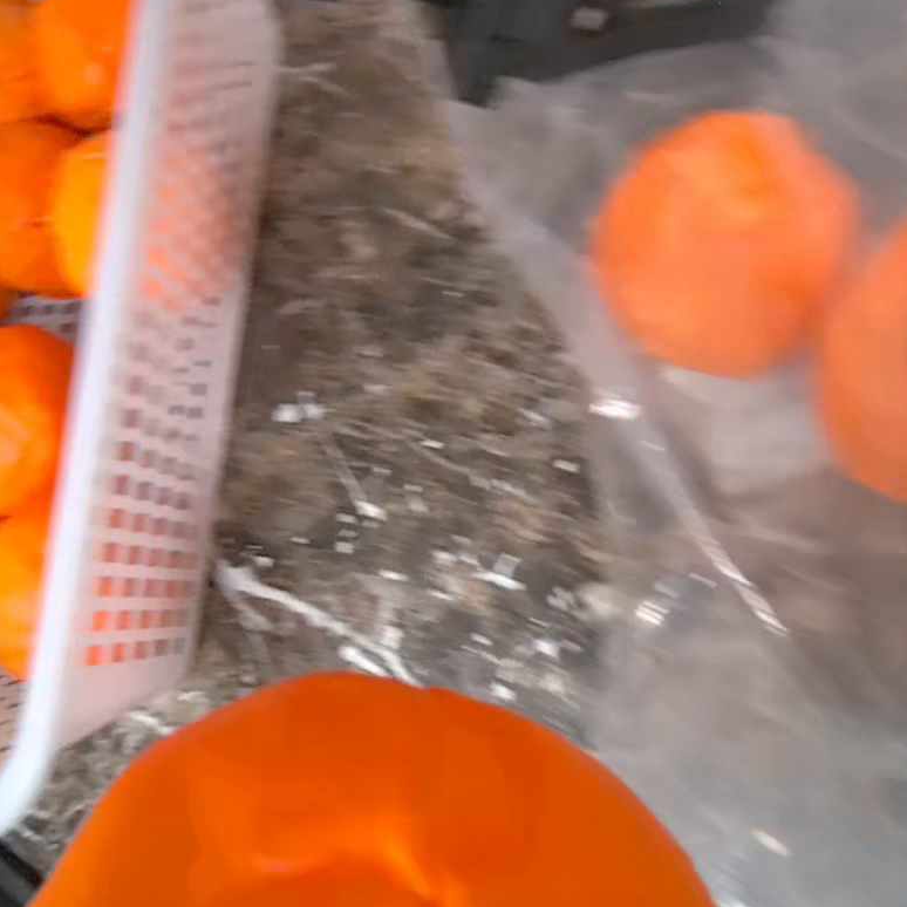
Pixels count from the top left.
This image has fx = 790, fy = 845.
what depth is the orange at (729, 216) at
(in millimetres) around 205 millimetres
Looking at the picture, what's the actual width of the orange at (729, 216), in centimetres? around 6 centimetres
